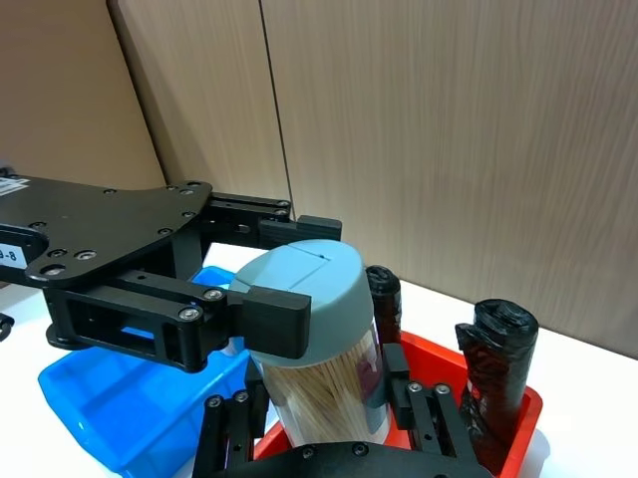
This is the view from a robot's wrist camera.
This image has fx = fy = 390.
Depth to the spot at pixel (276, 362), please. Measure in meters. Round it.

About 0.12 metres.

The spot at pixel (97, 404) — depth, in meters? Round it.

About 0.46 metres.

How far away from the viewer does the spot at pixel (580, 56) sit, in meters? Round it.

About 0.35 metres.

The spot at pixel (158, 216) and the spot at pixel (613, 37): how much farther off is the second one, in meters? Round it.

About 0.18 metres.

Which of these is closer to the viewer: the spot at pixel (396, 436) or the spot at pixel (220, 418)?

The spot at pixel (220, 418).

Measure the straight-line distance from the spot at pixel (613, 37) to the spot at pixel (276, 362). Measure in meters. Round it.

About 0.39 metres.

